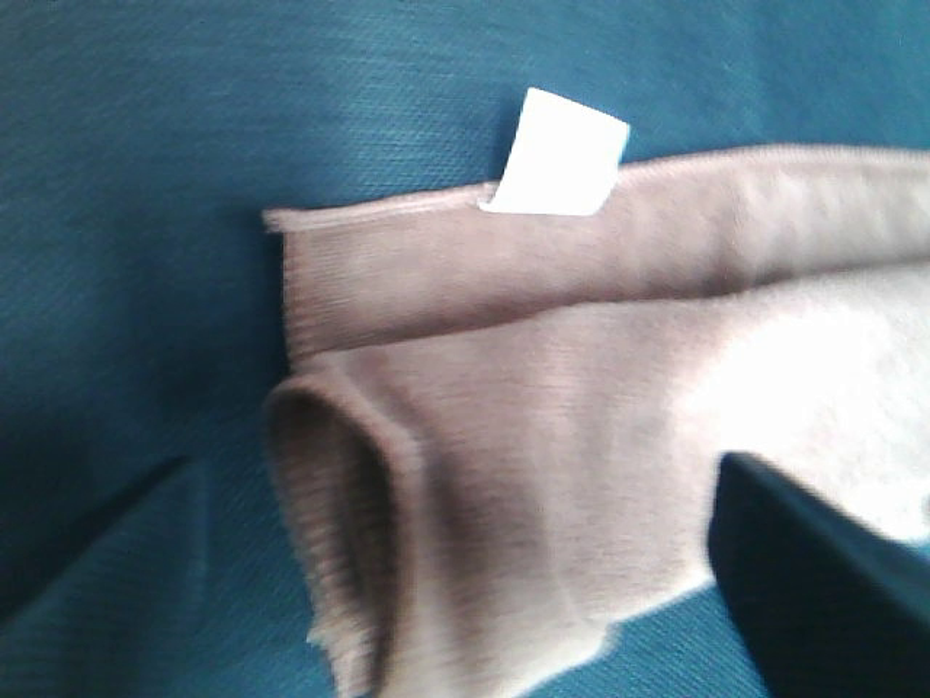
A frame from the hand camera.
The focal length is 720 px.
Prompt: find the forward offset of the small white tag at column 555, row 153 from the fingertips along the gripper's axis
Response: 9.2 centimetres

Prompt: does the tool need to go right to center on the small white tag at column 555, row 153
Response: yes

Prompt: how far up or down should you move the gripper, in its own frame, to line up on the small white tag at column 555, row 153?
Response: 4.5 centimetres up

